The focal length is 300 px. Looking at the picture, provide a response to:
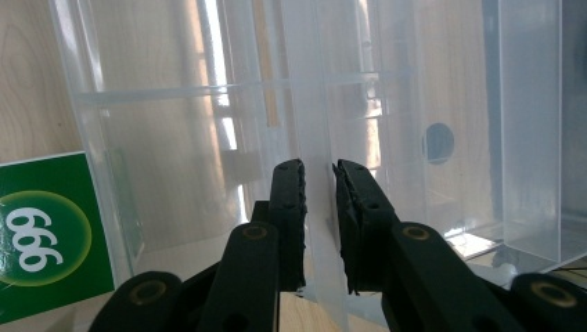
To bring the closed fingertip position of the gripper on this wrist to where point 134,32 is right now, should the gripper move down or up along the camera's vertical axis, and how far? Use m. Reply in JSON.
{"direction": "up", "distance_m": 0.111}

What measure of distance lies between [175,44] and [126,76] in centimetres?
4.5

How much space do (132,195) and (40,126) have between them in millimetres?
84

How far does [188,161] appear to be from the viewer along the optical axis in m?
0.251

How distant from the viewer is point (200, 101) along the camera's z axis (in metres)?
0.250

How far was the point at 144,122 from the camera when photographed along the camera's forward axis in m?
0.237

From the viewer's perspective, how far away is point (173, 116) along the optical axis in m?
0.245

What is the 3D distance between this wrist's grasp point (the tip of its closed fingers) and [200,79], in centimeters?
17.8

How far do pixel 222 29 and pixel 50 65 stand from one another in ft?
0.430

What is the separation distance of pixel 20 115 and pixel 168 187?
116 millimetres

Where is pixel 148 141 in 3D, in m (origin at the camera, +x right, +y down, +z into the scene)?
(-0.115, -0.019, 0.239)

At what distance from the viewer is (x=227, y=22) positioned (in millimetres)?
244

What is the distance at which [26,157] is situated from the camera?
224 millimetres

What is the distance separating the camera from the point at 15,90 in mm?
219

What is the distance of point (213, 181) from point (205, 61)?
10.0 centimetres

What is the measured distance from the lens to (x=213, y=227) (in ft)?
0.859

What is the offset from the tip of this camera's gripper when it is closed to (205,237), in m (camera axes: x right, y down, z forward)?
(-0.084, 0.055, 0.147)

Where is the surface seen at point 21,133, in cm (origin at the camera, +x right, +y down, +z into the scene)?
(-20.1, -2.4, 22.2)

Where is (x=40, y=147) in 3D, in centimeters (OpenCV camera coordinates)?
(-19.1, -1.4, 22.6)

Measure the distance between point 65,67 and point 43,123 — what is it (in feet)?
0.151

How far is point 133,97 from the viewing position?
23.4 centimetres
